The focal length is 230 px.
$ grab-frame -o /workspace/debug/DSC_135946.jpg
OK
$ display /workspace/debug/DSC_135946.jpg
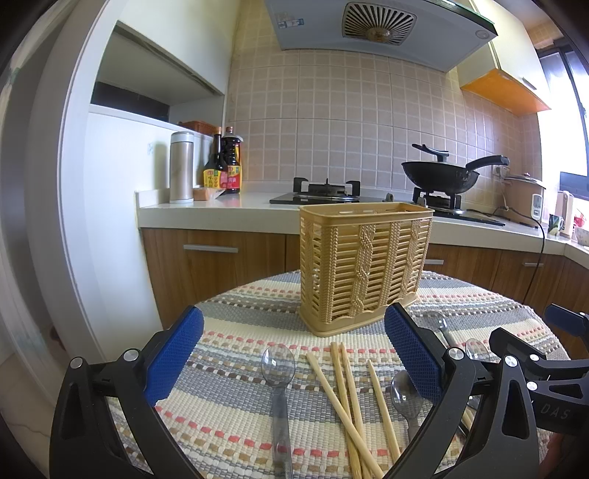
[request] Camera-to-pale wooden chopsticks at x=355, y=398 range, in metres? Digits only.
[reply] 0.162
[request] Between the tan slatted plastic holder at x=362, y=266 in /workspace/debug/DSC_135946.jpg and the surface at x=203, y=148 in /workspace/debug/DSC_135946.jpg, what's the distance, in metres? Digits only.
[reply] 0.813
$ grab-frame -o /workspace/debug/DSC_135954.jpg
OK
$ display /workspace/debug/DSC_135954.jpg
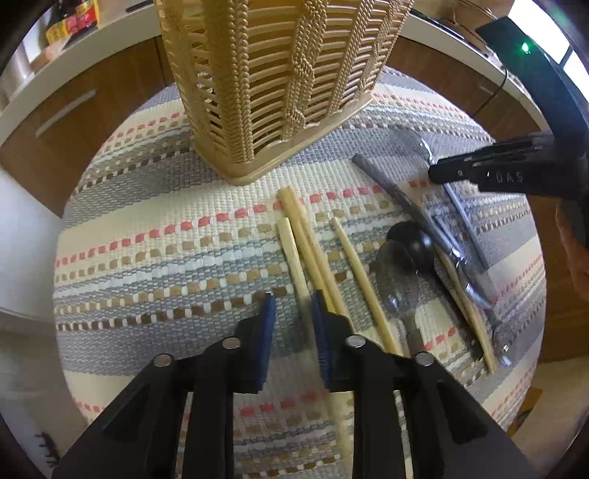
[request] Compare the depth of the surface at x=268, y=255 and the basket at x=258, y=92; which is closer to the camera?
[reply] basket at x=258, y=92
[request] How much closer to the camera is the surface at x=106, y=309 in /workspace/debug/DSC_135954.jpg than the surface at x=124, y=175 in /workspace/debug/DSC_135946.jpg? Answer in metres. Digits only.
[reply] 0.303
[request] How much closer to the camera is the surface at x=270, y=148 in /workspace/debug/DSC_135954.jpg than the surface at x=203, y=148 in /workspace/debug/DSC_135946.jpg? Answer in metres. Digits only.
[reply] 0.651
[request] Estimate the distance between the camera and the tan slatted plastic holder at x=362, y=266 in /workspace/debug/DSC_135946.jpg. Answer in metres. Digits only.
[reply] 0.237
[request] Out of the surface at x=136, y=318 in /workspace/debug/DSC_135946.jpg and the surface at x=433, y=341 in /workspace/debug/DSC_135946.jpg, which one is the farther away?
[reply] surface at x=136, y=318 in /workspace/debug/DSC_135946.jpg
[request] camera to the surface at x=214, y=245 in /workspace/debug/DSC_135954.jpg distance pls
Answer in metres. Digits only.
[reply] 0.136
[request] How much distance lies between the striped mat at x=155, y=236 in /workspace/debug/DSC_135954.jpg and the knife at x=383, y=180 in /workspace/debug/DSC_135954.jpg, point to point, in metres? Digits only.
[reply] 0.174
